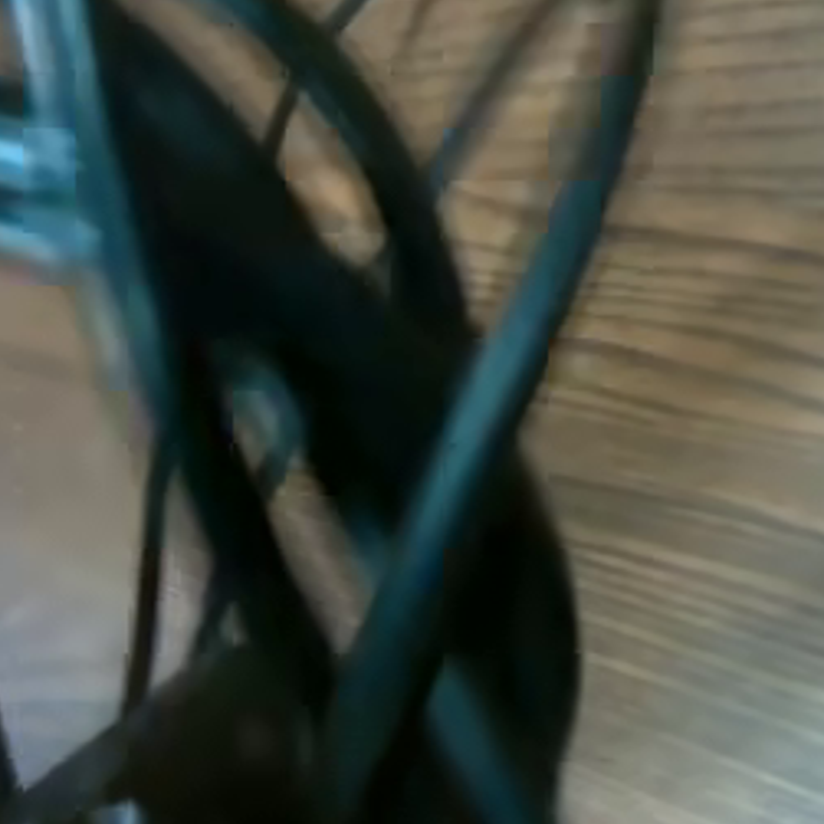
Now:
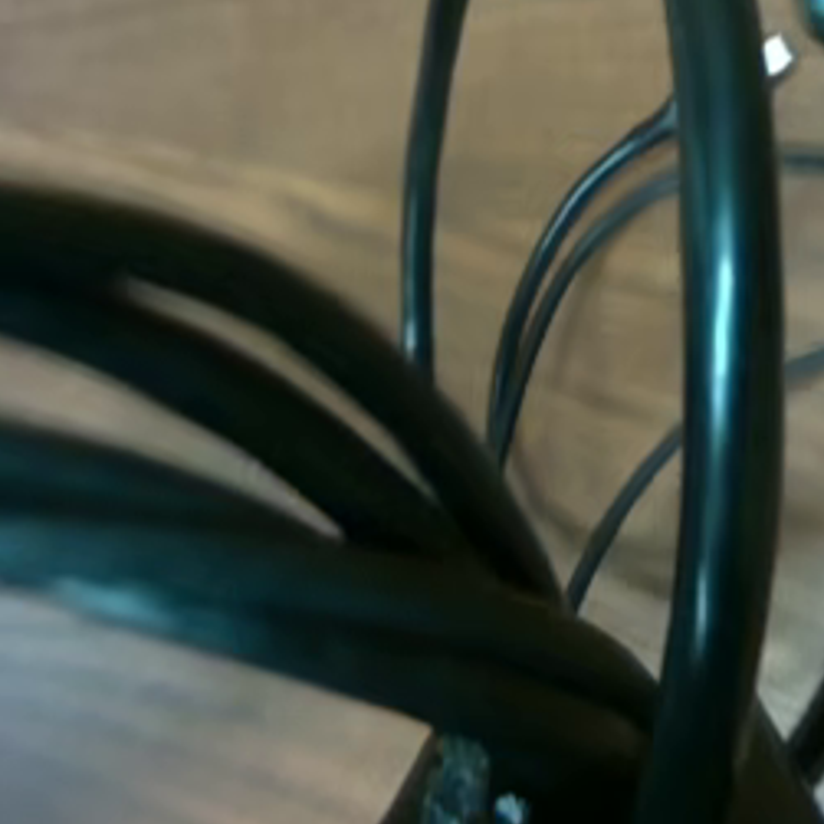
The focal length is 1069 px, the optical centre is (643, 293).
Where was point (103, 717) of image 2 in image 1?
hidden
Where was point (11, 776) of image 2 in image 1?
hidden
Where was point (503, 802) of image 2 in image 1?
on the gripper
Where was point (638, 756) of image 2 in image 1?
on the gripper
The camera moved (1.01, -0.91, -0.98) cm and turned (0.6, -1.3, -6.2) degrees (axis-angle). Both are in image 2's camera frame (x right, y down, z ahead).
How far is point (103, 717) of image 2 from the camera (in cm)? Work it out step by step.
In image 1: hidden, so can't triangulate
Depth by eye ≈ 36.4 cm
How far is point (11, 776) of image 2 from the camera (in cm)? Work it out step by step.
In image 1: hidden, so can't triangulate
Depth by eye ≈ 38.8 cm
